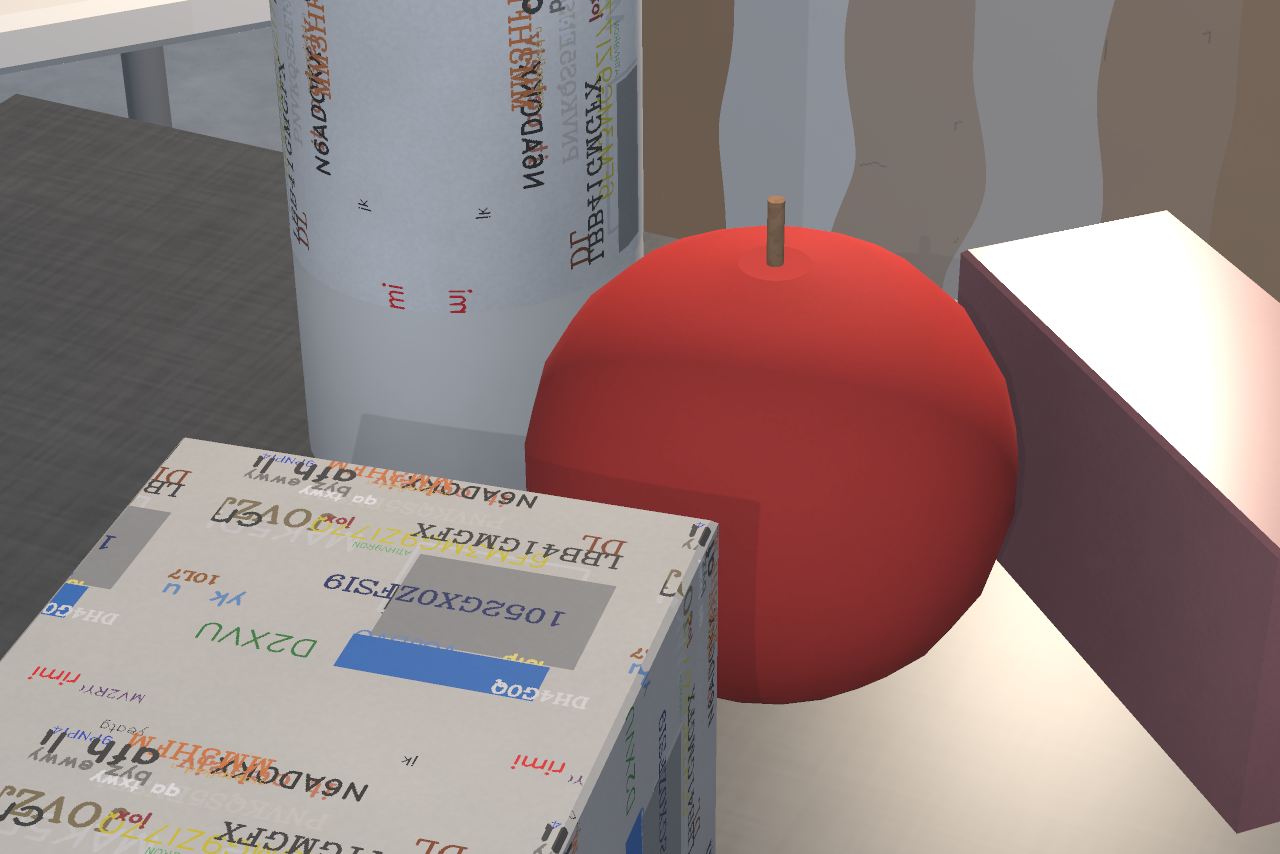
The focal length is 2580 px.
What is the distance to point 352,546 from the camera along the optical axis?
30.3 centimetres

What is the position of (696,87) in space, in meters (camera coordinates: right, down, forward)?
(0.017, -0.102, 0.775)

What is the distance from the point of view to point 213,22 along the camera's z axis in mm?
1270

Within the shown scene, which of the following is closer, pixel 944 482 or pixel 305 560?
pixel 305 560

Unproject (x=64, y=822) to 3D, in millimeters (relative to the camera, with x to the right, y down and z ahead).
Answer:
(-59, 40, 262)

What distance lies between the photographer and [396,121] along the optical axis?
1.305ft

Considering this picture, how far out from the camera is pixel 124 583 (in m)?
0.30

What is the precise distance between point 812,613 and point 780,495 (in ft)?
0.06

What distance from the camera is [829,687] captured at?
373mm

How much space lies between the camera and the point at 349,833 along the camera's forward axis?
260 millimetres

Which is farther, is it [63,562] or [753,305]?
[63,562]

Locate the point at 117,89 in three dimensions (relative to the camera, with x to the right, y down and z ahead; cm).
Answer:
(-45.6, -29.5, 225.1)

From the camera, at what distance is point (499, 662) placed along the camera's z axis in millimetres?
284

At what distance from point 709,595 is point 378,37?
0.12 meters

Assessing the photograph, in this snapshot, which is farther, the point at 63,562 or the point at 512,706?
the point at 63,562

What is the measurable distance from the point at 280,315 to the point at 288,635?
0.21 metres

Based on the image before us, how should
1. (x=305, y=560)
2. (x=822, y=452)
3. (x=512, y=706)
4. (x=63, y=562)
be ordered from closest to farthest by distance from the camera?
(x=512, y=706)
(x=305, y=560)
(x=822, y=452)
(x=63, y=562)

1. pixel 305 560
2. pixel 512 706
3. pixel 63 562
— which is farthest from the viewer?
pixel 63 562

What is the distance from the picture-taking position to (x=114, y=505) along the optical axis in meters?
0.44

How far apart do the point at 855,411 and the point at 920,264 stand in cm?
42.3

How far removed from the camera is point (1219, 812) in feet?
1.21

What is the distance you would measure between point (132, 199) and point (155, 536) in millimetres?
244

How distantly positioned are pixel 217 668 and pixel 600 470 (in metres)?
0.09
